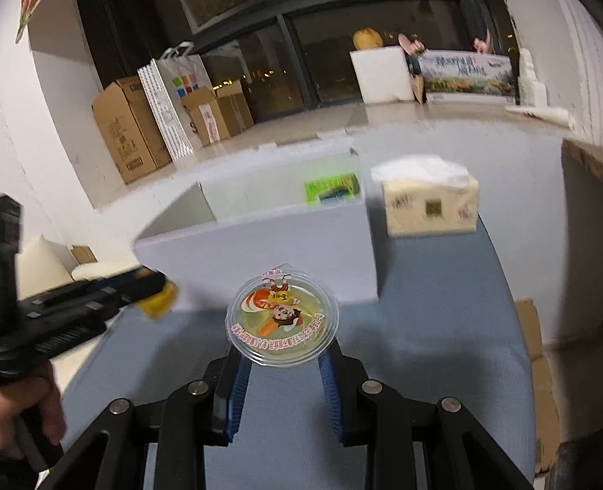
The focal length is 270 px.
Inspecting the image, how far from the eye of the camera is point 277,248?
25.1cm

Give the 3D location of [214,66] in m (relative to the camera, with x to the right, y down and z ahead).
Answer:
(-0.350, -0.781, 0.912)

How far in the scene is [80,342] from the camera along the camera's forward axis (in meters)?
0.100

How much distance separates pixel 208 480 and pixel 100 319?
0.159 meters

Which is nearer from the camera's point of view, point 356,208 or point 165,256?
point 356,208

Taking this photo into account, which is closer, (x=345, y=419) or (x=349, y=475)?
(x=345, y=419)

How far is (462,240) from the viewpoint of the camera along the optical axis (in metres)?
0.315

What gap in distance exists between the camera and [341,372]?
8.1 cm

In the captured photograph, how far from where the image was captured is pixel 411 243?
33.9 cm

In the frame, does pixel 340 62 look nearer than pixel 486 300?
No

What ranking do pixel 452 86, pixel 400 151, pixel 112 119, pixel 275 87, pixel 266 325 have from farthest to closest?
1. pixel 275 87
2. pixel 112 119
3. pixel 452 86
4. pixel 400 151
5. pixel 266 325

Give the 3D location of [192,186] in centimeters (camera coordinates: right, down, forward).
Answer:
(-18.9, -10.6, 43.4)

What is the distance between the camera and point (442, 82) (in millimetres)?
560

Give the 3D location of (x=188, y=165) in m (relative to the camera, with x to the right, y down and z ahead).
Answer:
(-0.289, -0.214, 0.630)

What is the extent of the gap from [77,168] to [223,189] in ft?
2.432

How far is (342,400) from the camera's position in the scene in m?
0.069

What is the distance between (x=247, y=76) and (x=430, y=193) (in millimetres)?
960

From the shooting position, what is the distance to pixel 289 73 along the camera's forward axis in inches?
34.91

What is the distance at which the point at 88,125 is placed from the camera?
0.708 metres

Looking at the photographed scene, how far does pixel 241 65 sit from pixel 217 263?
3.278ft

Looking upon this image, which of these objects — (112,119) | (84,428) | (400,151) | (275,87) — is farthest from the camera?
(275,87)

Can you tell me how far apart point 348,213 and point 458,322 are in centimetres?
15.2

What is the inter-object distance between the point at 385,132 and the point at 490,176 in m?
0.226
